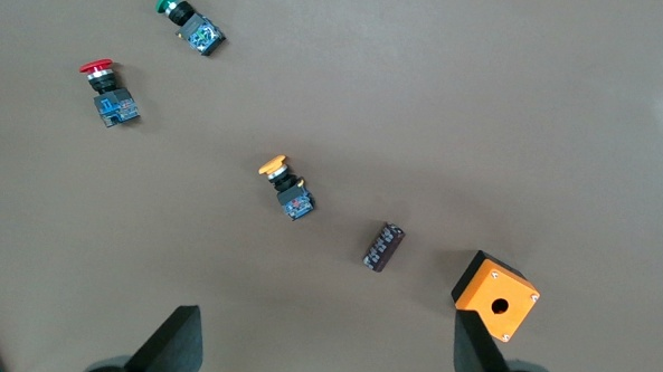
Could you estimate how far the orange box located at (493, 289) is from the fingertips of the gripper (cm)?
=> 42.2
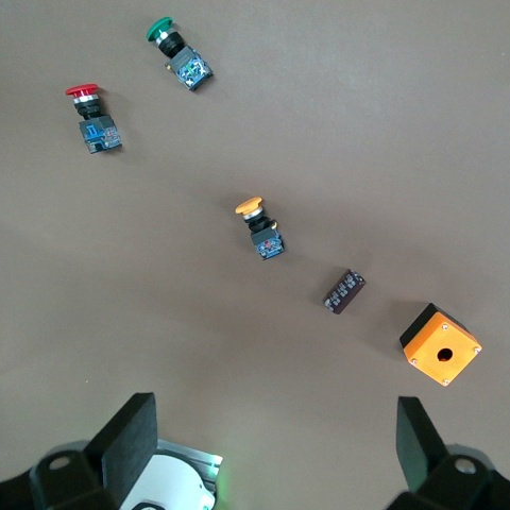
Could you estimate how far the orange box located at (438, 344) is from the fingertips of the gripper (cm)?
=> 44.5
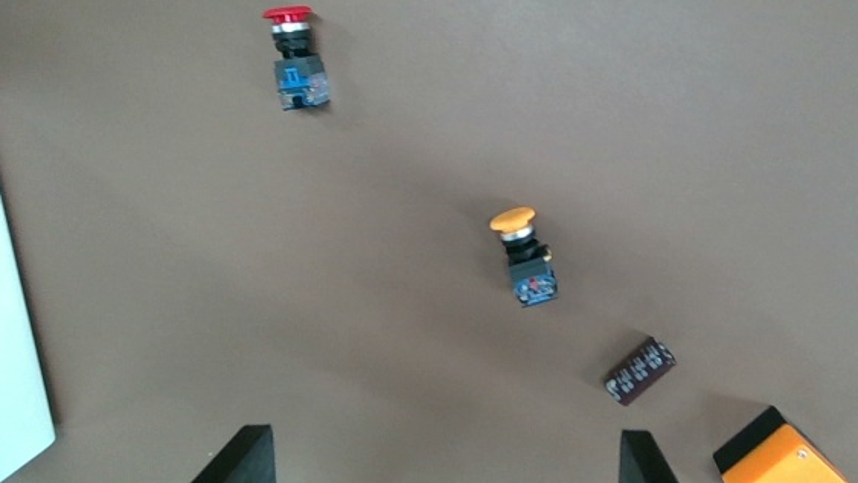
Could you estimate how far the red-capped button is from the fingertips of the gripper (cm)?
=> 39.5
